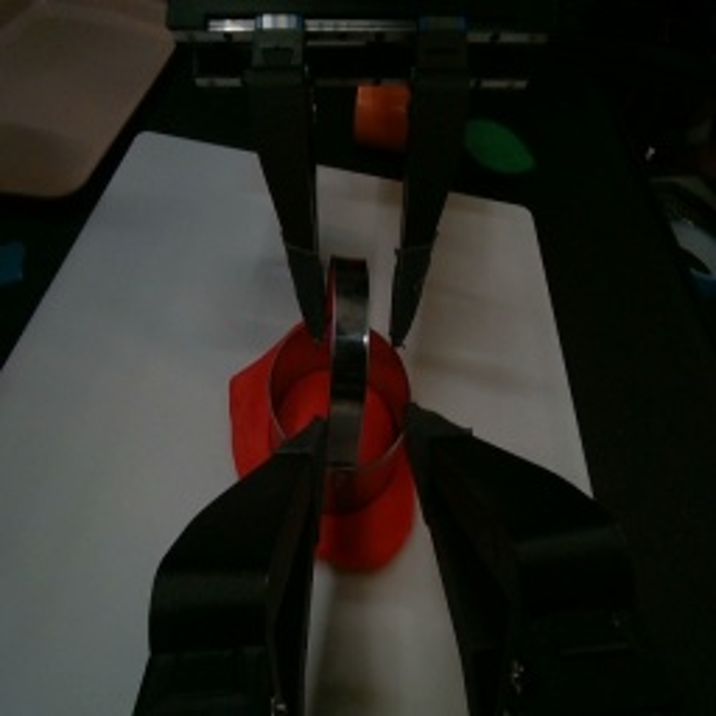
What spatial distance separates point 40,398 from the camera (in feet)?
0.624

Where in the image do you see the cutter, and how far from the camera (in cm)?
(342, 359), 13.3 cm

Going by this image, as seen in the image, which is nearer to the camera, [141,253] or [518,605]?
[518,605]

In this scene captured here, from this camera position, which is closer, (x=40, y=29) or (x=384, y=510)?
(x=384, y=510)

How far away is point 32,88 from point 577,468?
394 millimetres

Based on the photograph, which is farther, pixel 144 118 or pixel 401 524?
pixel 144 118

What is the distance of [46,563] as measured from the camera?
0.159m

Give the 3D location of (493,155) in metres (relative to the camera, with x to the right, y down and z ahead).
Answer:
(0.096, -0.113, 0.315)

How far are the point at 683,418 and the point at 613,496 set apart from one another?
0.069 m

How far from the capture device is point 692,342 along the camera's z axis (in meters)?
0.267

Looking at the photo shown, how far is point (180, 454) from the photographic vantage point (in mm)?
186

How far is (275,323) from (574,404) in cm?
16.1

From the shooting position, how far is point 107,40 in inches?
13.68

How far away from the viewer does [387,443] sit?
186 millimetres

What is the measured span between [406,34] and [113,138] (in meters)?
0.213

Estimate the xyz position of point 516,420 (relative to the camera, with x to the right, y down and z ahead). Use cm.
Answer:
(7.8, 2.2, 22.0)

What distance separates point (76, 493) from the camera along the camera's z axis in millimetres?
172

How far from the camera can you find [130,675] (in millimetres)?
145
